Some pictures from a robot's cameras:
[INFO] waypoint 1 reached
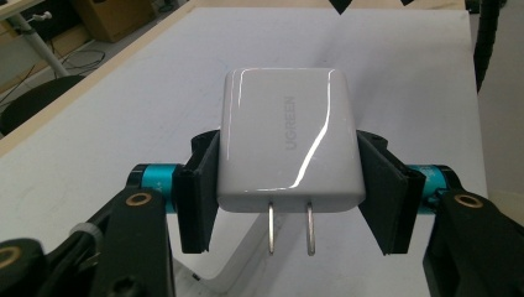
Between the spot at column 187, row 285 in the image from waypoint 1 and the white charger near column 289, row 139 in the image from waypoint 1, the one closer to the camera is the white charger near column 289, row 139 in the image from waypoint 1.
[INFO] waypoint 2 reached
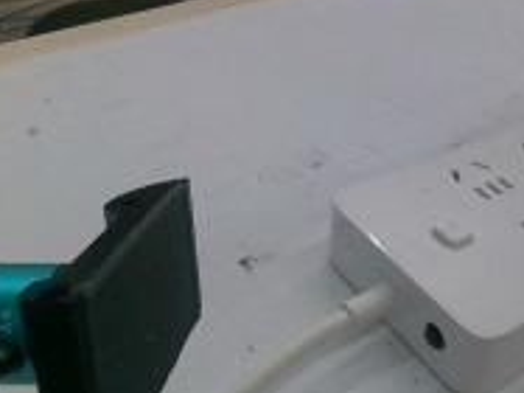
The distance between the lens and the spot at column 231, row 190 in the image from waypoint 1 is 78 mm.
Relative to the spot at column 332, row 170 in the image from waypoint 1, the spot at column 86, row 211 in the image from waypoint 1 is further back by 178 mm.
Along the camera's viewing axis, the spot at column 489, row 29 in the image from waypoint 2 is 443 mm out.
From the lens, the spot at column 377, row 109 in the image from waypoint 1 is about 288 mm away.
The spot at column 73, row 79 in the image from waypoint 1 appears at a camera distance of 926 mm.
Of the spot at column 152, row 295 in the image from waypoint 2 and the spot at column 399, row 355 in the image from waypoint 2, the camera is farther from the spot at column 399, row 355 in the image from waypoint 2.
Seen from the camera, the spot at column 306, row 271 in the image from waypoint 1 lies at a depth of 189 mm.
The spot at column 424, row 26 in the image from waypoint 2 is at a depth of 448 mm.
